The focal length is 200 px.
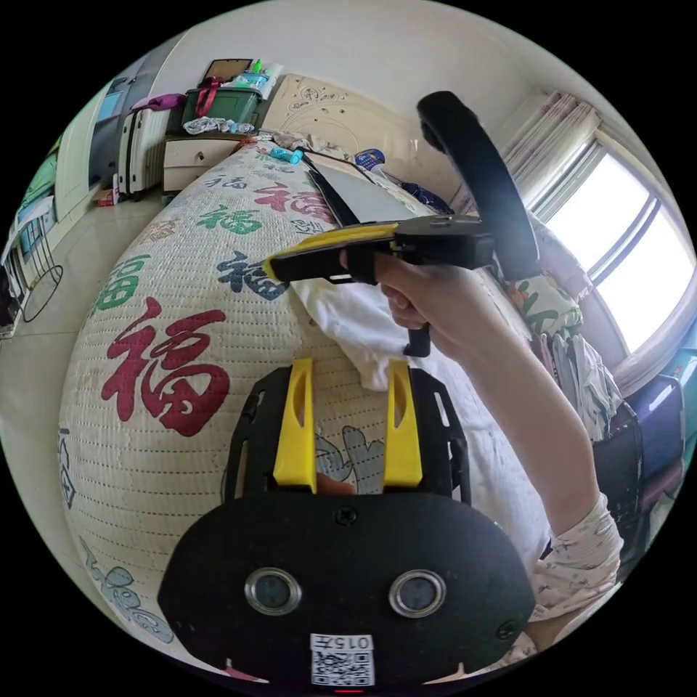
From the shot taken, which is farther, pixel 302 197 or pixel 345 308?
pixel 302 197

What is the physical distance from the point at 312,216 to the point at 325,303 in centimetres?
38.5

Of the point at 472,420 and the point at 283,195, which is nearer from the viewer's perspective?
the point at 472,420

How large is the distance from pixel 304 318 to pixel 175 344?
0.191m

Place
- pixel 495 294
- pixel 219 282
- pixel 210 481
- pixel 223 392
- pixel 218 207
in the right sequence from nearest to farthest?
pixel 210 481 < pixel 223 392 < pixel 219 282 < pixel 218 207 < pixel 495 294

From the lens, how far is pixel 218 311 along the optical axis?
251mm

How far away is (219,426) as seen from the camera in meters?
0.181

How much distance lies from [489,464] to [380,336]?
32.1cm

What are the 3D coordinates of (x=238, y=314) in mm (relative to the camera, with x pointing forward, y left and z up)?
(264, 164, 58)

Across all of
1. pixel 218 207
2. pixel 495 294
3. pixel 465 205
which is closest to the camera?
pixel 218 207

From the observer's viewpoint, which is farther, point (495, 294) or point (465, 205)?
point (465, 205)

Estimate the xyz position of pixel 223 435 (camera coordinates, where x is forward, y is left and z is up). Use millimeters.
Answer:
(178, 135, -83)

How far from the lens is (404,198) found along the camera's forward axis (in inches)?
61.35

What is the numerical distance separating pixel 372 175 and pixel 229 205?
2076mm

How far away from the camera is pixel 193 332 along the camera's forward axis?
0.712ft

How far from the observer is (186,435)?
157mm

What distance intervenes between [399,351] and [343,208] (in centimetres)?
61.9

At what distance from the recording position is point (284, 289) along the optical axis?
1.067 feet

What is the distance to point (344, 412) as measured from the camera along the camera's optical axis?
10.27 inches

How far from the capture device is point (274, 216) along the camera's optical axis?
450 millimetres

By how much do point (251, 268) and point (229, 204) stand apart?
0.328m

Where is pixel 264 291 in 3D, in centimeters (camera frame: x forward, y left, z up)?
(30.6, 14.3, 10.4)

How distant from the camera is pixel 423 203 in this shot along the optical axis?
2094mm
